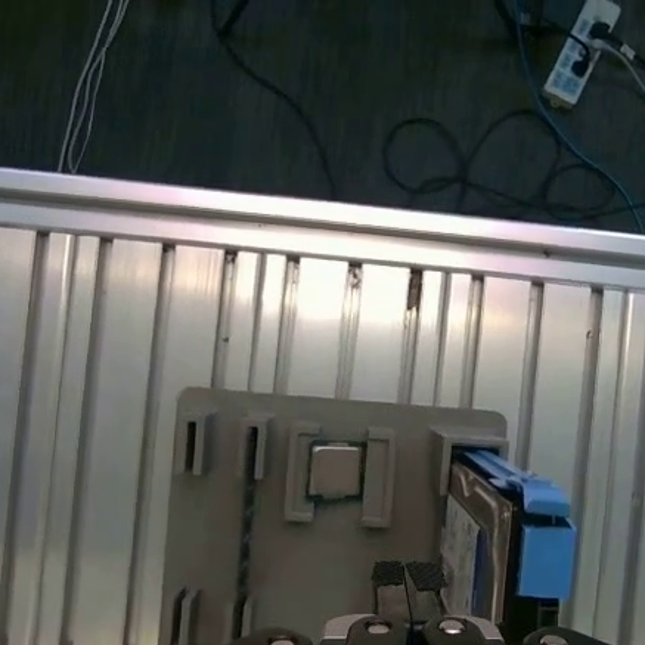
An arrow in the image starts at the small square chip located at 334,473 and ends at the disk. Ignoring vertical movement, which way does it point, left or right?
Right
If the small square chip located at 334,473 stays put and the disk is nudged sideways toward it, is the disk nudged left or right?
Left
